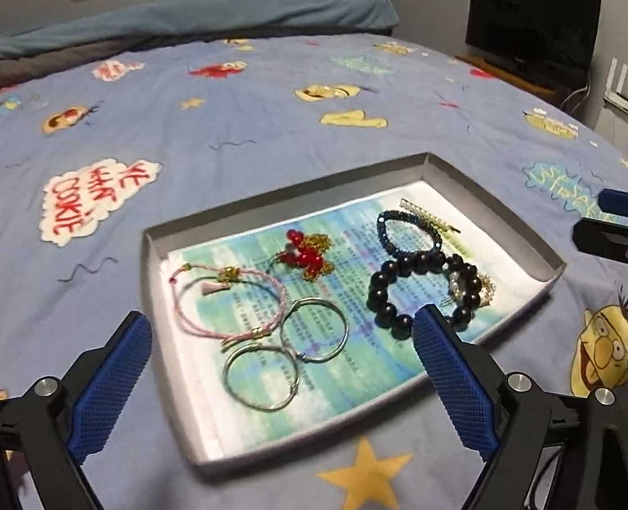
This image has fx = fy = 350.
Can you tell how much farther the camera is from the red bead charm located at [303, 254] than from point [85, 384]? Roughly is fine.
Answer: approximately 0.20 m
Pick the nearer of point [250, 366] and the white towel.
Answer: I can't tell, because I don't see any white towel.
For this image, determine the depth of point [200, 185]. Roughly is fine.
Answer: approximately 0.35 m
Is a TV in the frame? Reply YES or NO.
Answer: YES
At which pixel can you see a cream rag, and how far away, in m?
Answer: This image doesn't seem to have a cream rag in it.
